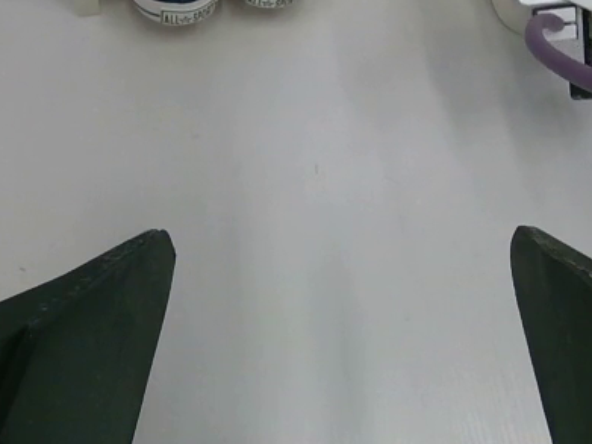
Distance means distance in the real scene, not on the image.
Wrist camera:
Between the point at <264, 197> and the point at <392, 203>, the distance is 8.9 cm.
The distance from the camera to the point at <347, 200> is 40.6 cm.
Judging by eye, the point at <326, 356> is 36.6 cm from the camera.
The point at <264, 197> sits 40.1 cm from the camera.
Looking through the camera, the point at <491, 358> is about 37.5 cm away.
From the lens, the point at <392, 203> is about 40.8 cm away.
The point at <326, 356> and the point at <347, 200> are 10.5 cm apart.
